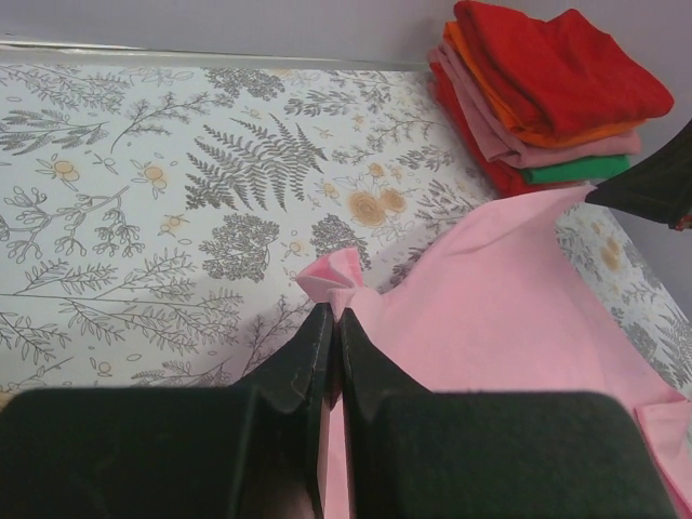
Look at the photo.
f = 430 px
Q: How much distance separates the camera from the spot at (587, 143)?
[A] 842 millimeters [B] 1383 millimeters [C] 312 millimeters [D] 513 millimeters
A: D
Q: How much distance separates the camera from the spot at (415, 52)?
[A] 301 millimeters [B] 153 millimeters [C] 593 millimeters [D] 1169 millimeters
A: C
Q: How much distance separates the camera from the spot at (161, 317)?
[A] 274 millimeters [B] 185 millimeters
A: A
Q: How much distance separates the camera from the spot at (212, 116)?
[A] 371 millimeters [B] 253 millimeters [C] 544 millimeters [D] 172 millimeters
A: A
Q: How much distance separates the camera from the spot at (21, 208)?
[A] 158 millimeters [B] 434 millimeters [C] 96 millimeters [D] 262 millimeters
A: D
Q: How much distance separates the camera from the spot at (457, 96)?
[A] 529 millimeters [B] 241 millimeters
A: A
